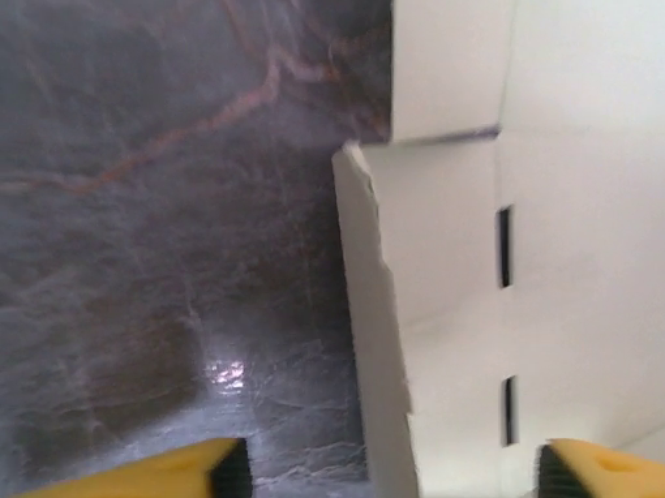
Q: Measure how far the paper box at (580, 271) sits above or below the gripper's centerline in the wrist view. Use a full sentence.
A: The gripper's vertical error to the paper box, expressed in its own frame, is 8 millimeters up.
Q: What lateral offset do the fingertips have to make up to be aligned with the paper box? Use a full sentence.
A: Measured left/right from the fingertips, the paper box sits 54 millimeters to the right.
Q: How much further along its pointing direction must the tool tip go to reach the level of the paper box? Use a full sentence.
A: Along the gripper's pointing direction, the paper box lies ahead of the fingertips by 65 millimeters.
